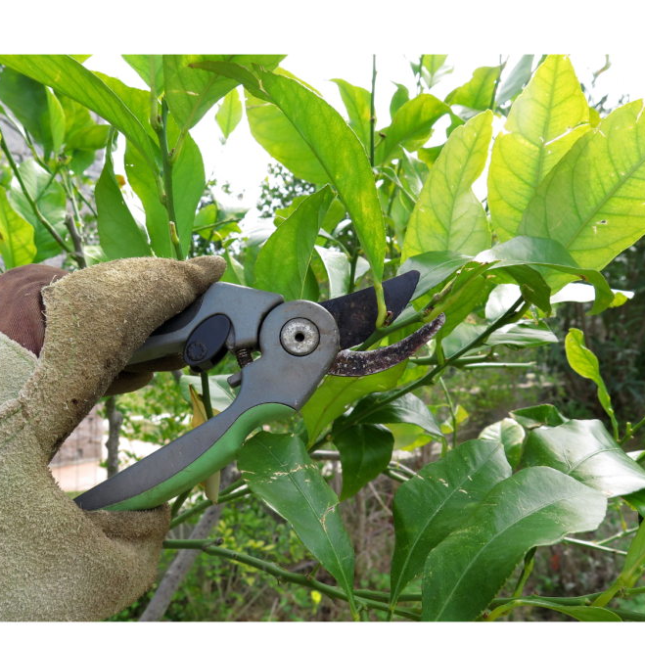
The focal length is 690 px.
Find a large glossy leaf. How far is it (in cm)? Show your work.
Position in the image: (336, 161)
Edge pixels: (282, 74), (380, 283)
Span in the image = √((380 - 282)² + (283 - 74)²) = 231 px
Actual span ≈ 10.1 cm
Distance = focal length · actual span / span in the image = 690 · 10.1 / 231 = 30.2 cm
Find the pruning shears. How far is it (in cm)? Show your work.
Position in the image: (258, 379)
Edge pixels: (75, 499), (415, 271)
Span in the image = √((415 - 75)² + (499 - 271)²) = 409 px
Actual span ≈ 21.2 cm
Distance = focal length · actual span / span in the image = 690 · 21.2 / 409 = 35.8 cm
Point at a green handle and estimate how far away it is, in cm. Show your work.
Position in the image: (207, 457)
Edge pixels: (108, 510), (286, 405)
Span in the image = √((286 - 108)² + (510 - 405)²) = 207 px
Actual span ≈ 10.5 cm
Distance = focal length · actual span / span in the image = 690 · 10.5 / 207 = 35.0 cm
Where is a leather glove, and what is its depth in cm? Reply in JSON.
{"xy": [14, 435], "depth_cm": 31.3}
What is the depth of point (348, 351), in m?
0.367
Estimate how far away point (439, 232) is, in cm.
37.7
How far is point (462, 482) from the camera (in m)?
0.370
